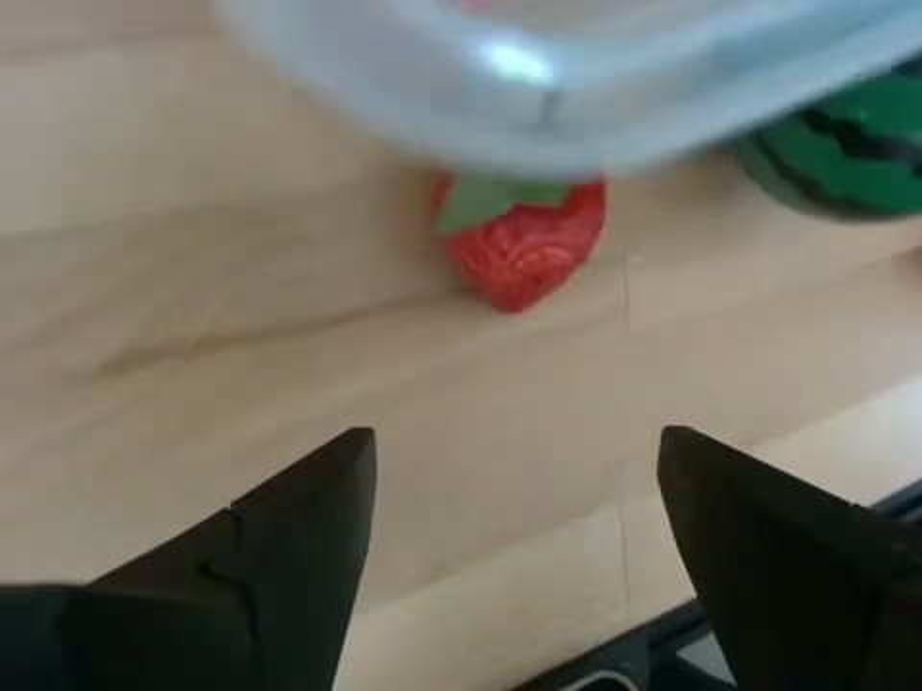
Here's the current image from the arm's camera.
Assuming the axes x forward, y right, z down, what is the location of the melon in cm relative to the camera?
(10.7, 7.6, -3.6)

